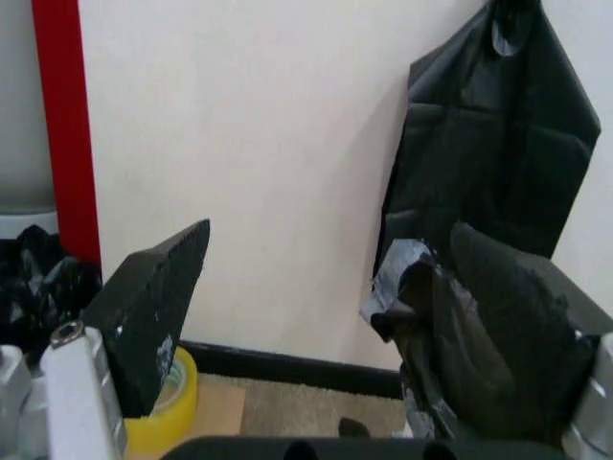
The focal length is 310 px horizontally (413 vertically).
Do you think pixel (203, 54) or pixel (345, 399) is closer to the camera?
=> pixel (203, 54)
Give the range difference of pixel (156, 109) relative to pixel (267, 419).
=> -0.096 m
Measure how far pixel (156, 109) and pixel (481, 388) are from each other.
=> 0.504 m
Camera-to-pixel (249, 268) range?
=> 0.566 m
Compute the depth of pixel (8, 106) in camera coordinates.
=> 0.640 m
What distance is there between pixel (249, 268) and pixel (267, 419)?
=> 0.214 m
